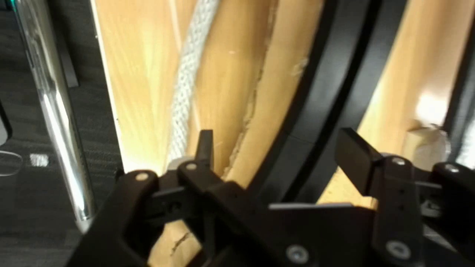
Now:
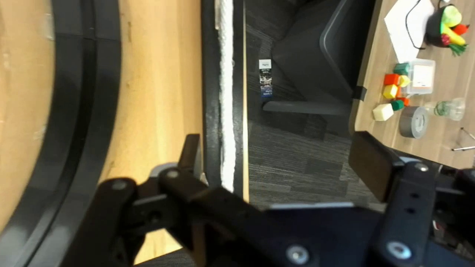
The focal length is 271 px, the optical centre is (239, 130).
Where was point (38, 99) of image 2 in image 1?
[300, 20]
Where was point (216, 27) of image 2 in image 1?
out of view
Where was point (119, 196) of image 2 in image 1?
on the gripper
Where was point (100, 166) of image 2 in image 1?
[360, 114]
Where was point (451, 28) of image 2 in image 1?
out of view
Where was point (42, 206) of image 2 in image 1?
[297, 159]
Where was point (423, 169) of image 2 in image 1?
on the gripper
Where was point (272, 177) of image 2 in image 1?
hidden
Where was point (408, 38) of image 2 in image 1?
out of view
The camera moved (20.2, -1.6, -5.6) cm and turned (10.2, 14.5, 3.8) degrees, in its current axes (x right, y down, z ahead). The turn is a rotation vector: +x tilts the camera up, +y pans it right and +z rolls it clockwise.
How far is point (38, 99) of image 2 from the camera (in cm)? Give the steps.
In image 1: (300, 20)
Lens distortion: small
With the camera's turn undone = (300, 20) rotated by (-10.2, -14.5, -3.8) degrees = (224, 73)
Parallax in x = 224 - 38 = 186 px
Pixels from centre = 224 - 239 = -15 px
Depth = (focal length × move right - pixels from centre × move ahead) / parallax = (271 × 20.2 - (-15) × (-5.6)) / 186 = (5474.2 - 84) / 186 = 5390.2 / 186 = 29.0 cm
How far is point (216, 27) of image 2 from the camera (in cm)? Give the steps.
In image 1: out of view, so can't triangulate
Estimated depth ≈ 38.5 cm
